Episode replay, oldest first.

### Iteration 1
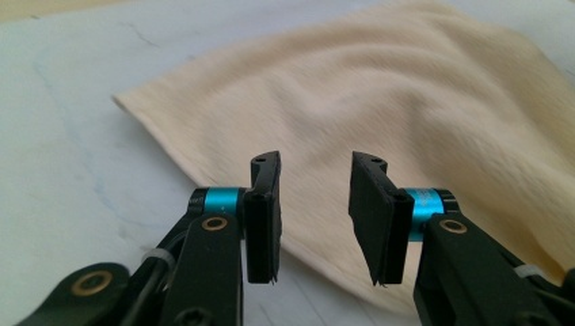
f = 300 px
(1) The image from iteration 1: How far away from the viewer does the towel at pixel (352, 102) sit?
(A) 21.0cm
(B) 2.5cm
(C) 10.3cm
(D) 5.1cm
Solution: A
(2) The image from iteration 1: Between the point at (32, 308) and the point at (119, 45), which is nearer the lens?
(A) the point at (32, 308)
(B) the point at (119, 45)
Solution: A

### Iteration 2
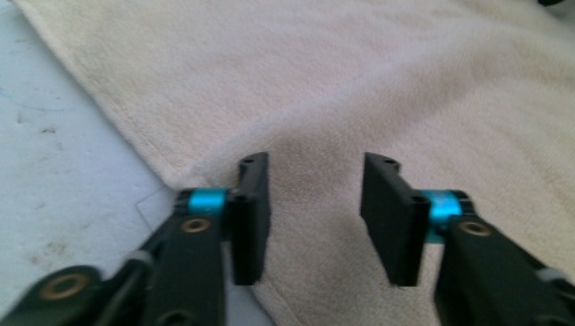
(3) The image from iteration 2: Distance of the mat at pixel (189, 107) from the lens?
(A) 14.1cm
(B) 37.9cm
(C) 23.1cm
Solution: A

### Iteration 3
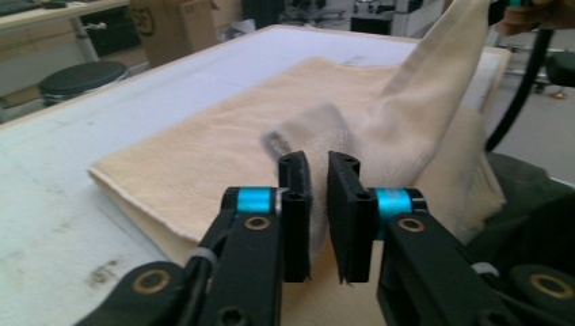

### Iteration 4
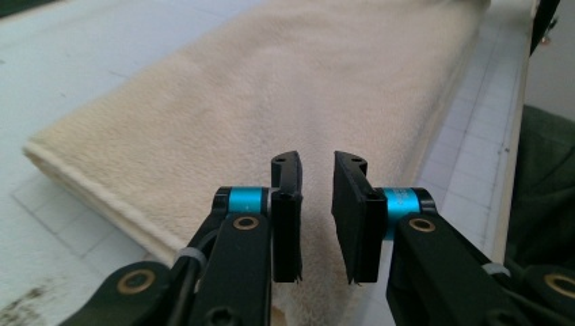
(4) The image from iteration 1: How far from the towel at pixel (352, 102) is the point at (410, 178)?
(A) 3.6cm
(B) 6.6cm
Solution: B
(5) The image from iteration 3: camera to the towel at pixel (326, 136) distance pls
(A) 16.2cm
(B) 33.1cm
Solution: A
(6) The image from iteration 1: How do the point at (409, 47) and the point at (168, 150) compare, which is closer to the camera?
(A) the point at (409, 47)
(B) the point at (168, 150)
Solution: B
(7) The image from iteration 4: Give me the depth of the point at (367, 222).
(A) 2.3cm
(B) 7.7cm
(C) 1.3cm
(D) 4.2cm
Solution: B
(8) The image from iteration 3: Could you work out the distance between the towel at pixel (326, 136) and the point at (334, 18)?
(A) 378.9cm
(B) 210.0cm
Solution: A
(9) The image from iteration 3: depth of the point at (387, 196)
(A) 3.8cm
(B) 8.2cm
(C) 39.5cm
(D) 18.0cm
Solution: B
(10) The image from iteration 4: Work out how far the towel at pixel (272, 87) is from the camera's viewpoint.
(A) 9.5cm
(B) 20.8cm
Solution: B
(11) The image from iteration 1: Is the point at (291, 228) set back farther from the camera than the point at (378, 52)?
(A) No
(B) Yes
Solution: A
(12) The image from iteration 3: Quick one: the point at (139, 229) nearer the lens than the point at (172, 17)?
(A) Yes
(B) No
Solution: A
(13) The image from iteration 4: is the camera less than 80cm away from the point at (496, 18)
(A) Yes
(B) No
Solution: A
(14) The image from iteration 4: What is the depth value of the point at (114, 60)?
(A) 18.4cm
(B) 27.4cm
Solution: B
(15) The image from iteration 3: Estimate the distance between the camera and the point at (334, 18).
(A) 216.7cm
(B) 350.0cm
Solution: B
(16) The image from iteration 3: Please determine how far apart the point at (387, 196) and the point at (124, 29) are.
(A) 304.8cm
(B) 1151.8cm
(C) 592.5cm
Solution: A
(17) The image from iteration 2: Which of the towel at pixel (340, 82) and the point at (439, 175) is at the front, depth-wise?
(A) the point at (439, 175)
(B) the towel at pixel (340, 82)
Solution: A
